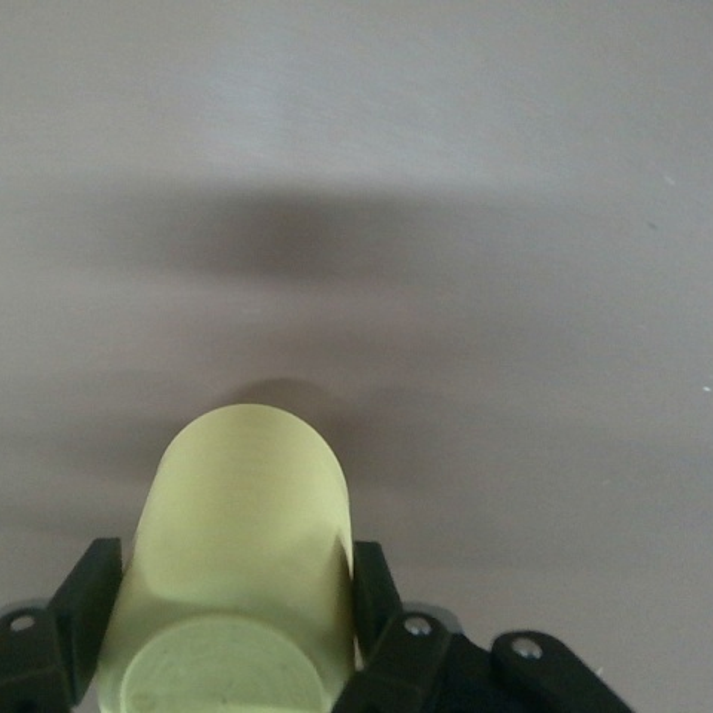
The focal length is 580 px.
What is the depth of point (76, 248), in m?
0.222
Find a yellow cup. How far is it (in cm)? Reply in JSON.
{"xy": [230, 623], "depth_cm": 11.3}
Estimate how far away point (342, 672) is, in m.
0.118
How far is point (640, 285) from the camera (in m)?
0.212
